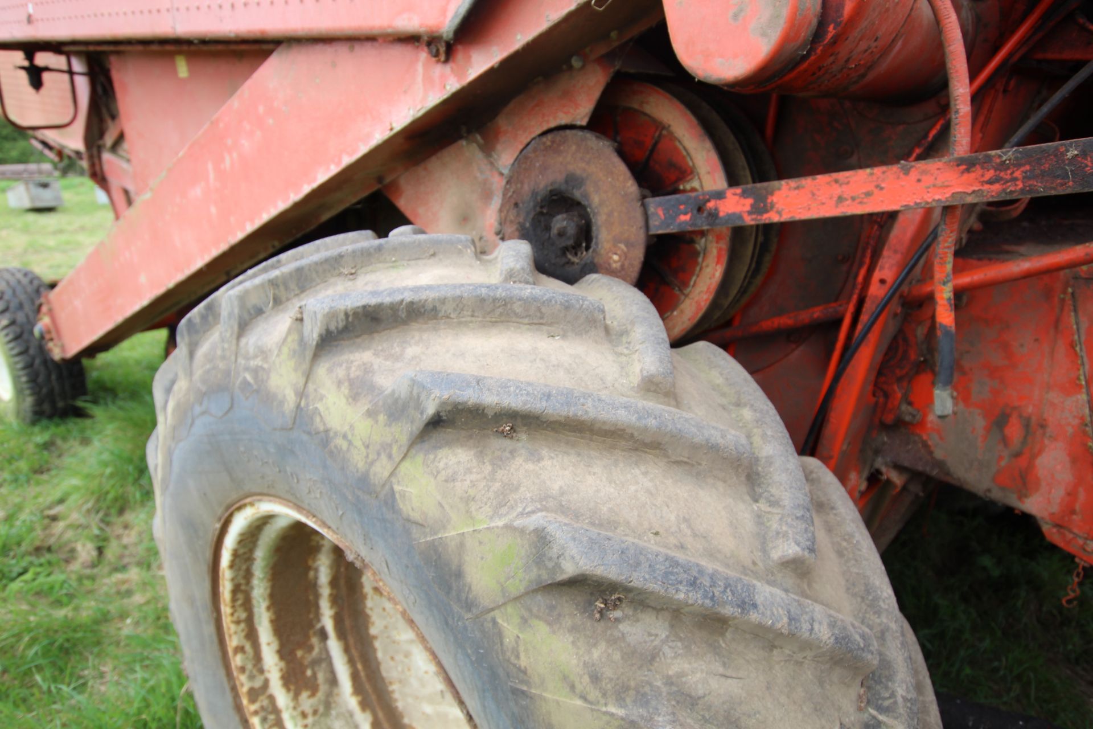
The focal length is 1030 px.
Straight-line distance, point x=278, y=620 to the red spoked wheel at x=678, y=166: 0.99 m.
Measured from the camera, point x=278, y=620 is 1.69 m away.
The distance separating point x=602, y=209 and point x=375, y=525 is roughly 0.66 m.
